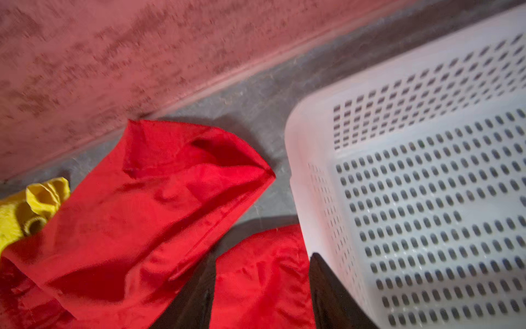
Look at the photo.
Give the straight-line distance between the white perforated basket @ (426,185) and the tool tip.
Around 22.3 centimeters, I'd say.

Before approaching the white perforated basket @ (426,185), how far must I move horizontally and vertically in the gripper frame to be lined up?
Go 19.1 centimeters right and 2.9 centimeters down.

